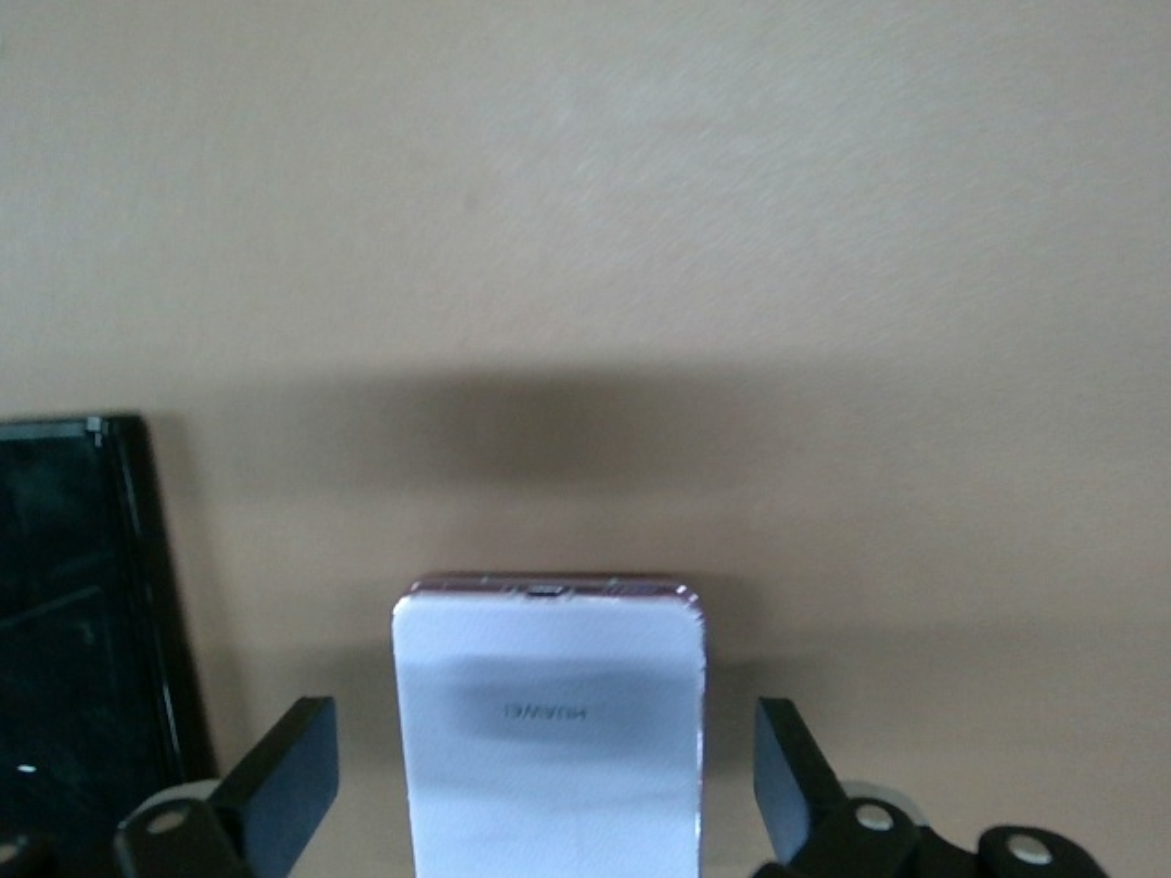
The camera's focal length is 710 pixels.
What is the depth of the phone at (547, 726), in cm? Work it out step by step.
Physical size ≈ 7.3 cm
Edges: (401, 726), (701, 726)
Apparent size = 701 - 401 = 300 px
Depth = focal length · physical size / apparent size = 710 · 7.3 / 300 = 17.3 cm
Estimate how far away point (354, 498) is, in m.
0.177
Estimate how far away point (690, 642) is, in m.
0.164
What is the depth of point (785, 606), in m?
0.179
